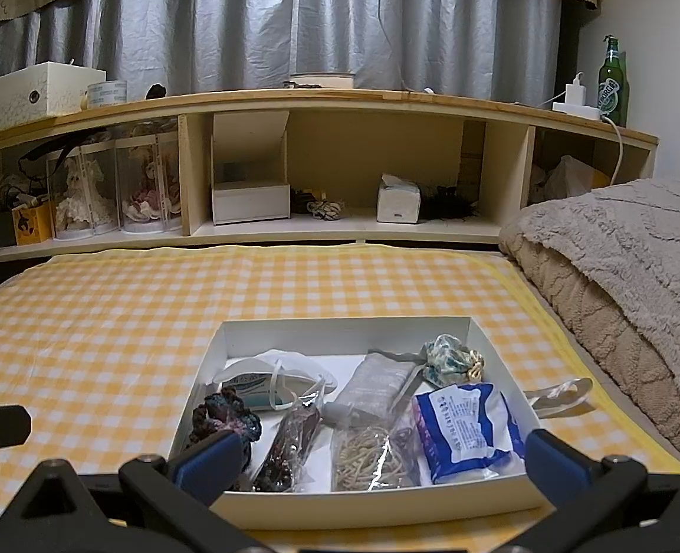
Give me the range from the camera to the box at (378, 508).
Depth: 29.2 cm.
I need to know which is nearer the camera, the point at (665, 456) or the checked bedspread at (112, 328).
That would be the point at (665, 456).
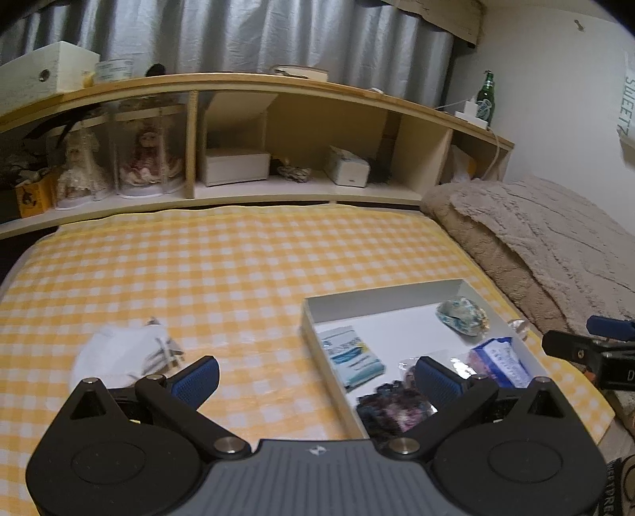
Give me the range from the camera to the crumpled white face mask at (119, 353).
Depth: 29.4 cm.
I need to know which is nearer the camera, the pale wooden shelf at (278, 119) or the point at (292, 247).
That would be the point at (292, 247).
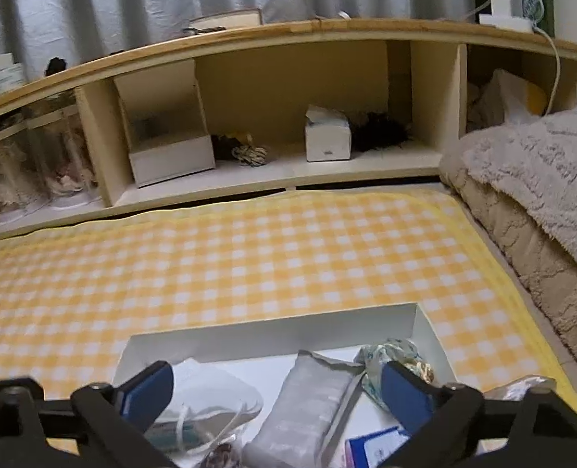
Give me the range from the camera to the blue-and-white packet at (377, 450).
Depth: 25.3 cm.
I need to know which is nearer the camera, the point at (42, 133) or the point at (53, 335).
That would be the point at (53, 335).
